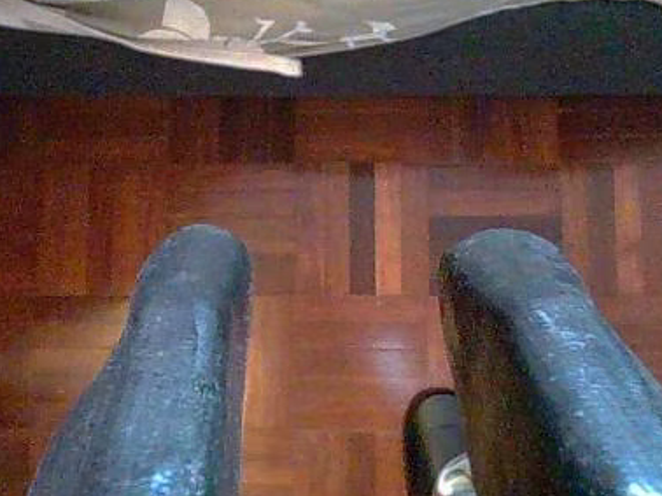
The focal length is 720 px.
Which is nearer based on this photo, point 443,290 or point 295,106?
point 443,290

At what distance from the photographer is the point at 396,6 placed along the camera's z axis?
14.23 inches

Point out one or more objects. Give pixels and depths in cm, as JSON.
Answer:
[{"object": "parquet floor", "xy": [307, 207], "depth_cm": 67.8}]

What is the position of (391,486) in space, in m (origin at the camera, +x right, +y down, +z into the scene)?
(0.055, 0.223, 0.666)

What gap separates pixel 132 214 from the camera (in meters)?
0.679

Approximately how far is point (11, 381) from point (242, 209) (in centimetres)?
28.4

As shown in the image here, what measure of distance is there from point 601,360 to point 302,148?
623mm

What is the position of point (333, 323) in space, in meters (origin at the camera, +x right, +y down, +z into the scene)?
(0.001, 0.072, 0.675)

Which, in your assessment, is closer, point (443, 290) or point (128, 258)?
point (443, 290)

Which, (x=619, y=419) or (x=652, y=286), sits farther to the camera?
(x=652, y=286)

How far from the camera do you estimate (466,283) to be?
0.090 metres

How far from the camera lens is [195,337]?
69mm

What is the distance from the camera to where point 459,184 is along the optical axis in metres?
0.683

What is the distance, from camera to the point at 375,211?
0.679 metres

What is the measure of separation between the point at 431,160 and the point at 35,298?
0.411 metres

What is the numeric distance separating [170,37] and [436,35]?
171 millimetres

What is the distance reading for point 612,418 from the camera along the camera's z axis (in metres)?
0.062

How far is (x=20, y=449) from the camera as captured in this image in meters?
0.678
